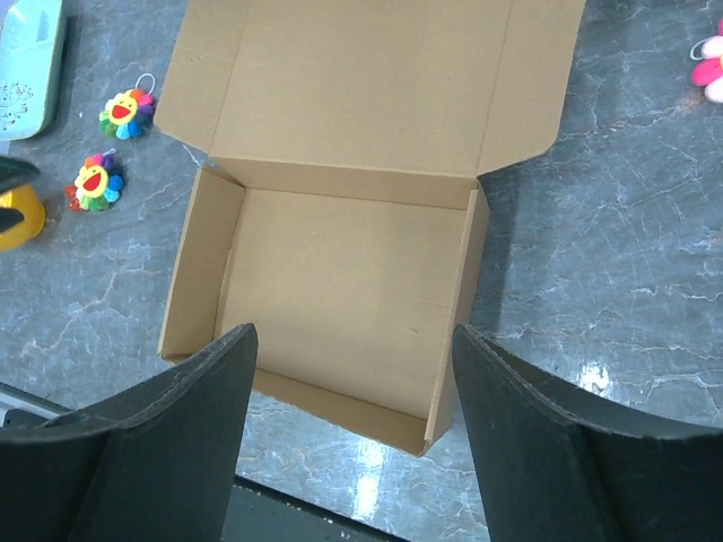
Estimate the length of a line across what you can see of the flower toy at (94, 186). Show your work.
Real span ~ 6.8 cm
Edges: (87, 159), (101, 210)
Apparent span = sqrt((101 - 87)**2 + (210 - 159)**2) = 53 px
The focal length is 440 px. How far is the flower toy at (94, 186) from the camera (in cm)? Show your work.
Depth = focal length * real span / apparent span = 440 * 6.8 / 53 = 56.5 cm
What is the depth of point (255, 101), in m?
0.402
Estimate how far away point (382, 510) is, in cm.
36.9
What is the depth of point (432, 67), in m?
0.339
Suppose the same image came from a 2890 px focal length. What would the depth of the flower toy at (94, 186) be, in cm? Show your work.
Depth = focal length * real span / apparent span = 2890 * 6.8 / 53 = 370.8 cm
